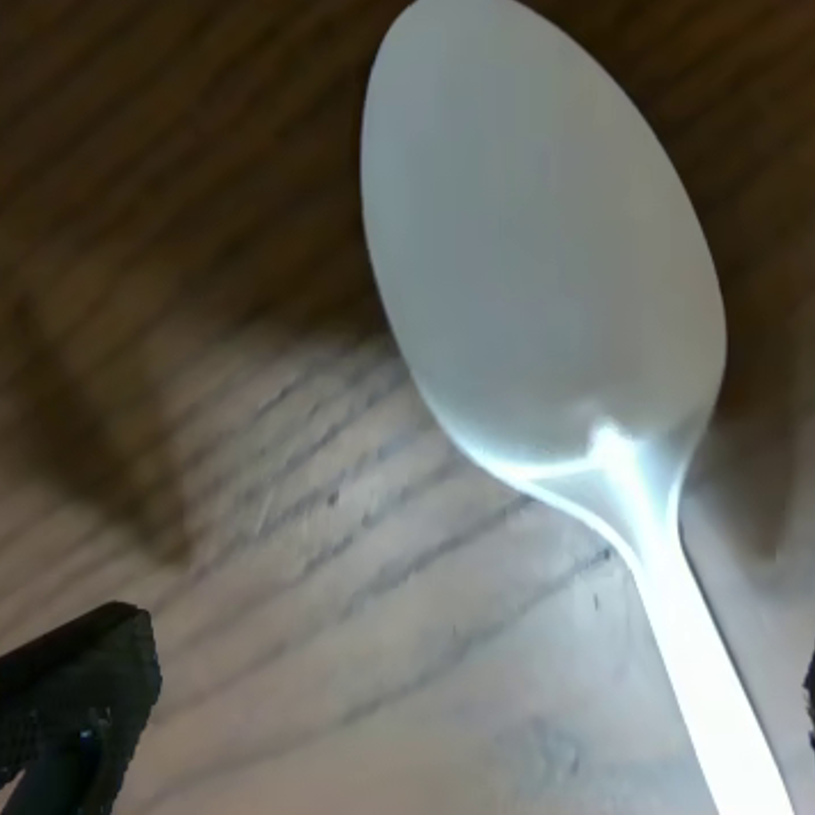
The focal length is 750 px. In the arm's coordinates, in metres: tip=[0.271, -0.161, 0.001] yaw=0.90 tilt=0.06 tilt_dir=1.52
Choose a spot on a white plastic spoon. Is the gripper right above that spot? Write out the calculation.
White plastic spoon: pixel (539, 289)
Going straight down, the gripper lands at: (470, 601)
Error right in the image: about 0.008 m
Error up in the image: about 0.047 m
Image right, in the arm's axes = (cos(yaw), sin(yaw)) = (cos(0.90), sin(0.90)) = (0.622, 0.783)
Image up, in the arm's axes = (-sin(yaw), cos(yaw)) = (-0.783, 0.622)
Move = error right * image right + error up * image up = 0.008 * (0.622, 0.783) + 0.047 * (-0.783, 0.622) = (-0.032, 0.035) m
New position = tip + move = (0.271, -0.161) + (-0.032, 0.035) = (0.239, -0.126) m
Length of the move = sqrt((-0.032)^2 + 0.035^2) = 0.047 m
Lined up (within 0.02 m)? 0.047 >= 0.02, so no
